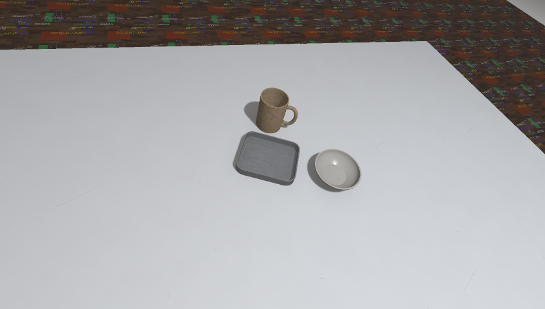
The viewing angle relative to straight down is 38°.
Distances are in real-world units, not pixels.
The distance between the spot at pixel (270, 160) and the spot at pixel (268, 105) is 13.6 cm.
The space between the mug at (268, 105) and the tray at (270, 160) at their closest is 2.4 cm.
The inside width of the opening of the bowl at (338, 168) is 11.3 cm.
